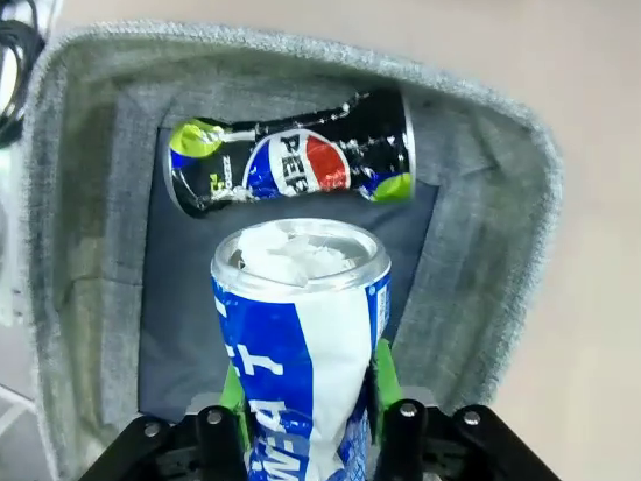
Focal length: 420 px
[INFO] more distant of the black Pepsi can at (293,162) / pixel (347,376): The black Pepsi can at (293,162)
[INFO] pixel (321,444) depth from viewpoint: 0.116 metres
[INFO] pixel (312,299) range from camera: 0.105 metres
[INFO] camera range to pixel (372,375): 0.119 metres
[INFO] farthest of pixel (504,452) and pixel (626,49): Pixel (626,49)
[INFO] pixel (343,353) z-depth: 0.110 metres
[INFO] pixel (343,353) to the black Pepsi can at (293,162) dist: 0.101 metres
